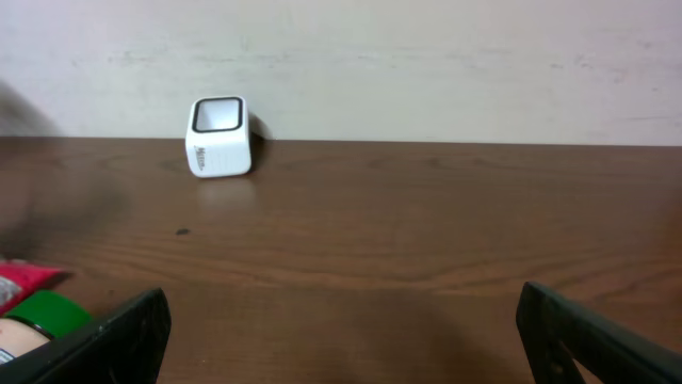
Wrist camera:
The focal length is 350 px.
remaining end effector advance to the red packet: 17.7 centimeters
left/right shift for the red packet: Left: 28.6 centimeters
